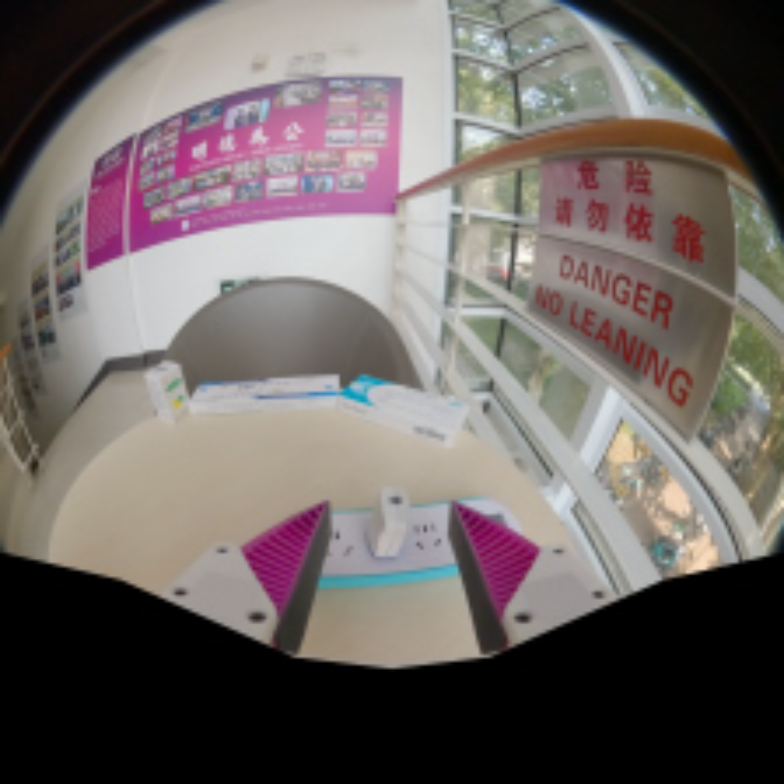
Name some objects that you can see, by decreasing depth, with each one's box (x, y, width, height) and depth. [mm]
- gray chair: [164, 276, 256, 116]; 978 mm
- white blue flat box: [189, 374, 151, 39]; 408 mm
- white blue flat box: [336, 374, 133, 74]; 361 mm
- white small box: [144, 360, 45, 64]; 330 mm
- white power strip: [322, 500, 200, 78]; 204 mm
- white plug adapter: [368, 486, 42, 70]; 177 mm

